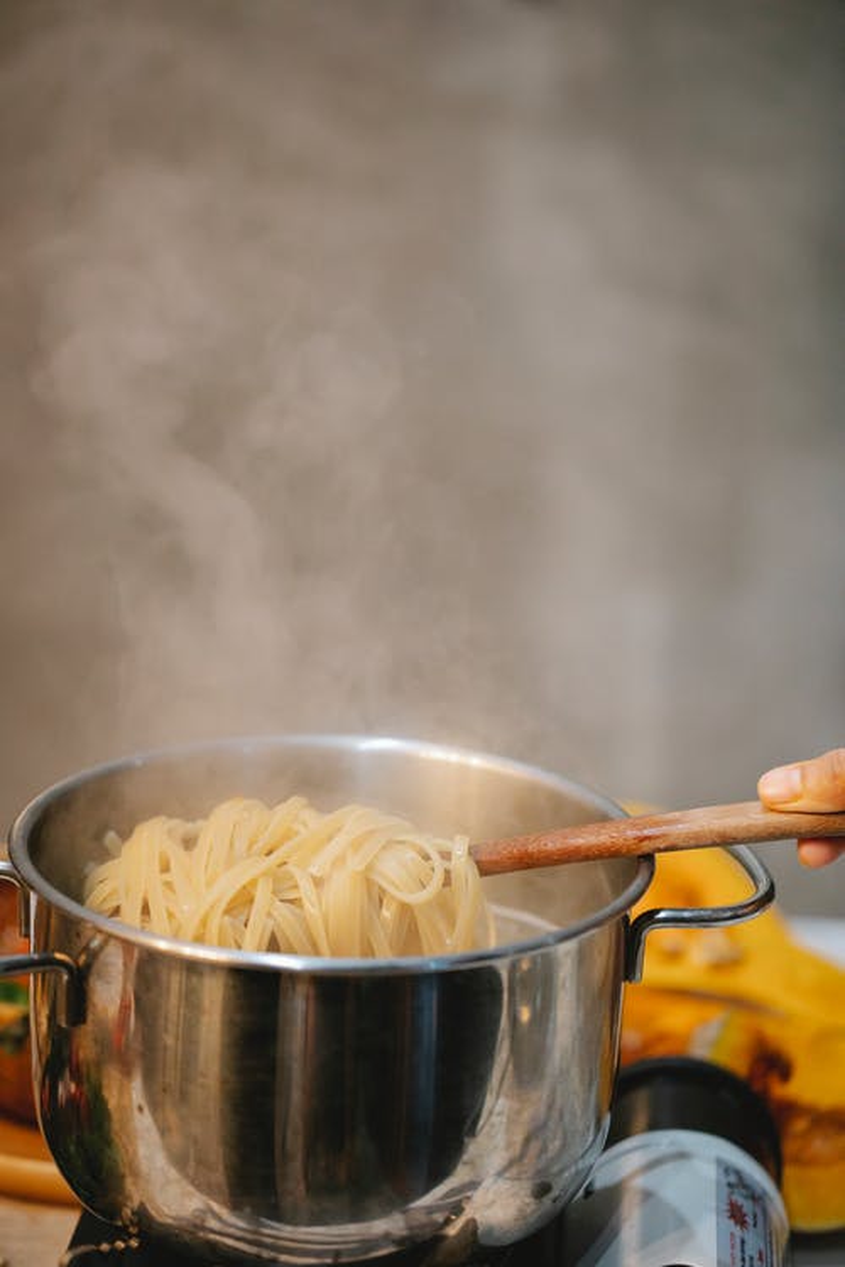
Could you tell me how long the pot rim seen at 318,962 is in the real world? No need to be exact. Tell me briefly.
Looks like 19 cm.
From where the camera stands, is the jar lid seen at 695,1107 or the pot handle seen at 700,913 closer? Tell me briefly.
The closer one is the pot handle.
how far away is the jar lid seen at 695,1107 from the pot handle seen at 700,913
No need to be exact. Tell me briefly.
About 12 cm.
